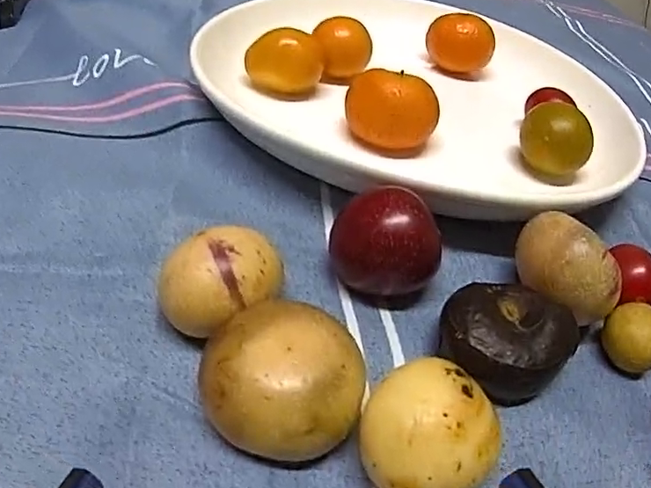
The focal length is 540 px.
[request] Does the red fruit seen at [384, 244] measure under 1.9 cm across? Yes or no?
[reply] No.
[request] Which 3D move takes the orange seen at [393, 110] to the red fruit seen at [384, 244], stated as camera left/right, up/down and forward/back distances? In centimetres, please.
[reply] Left by 1 cm, down by 7 cm, back by 5 cm.
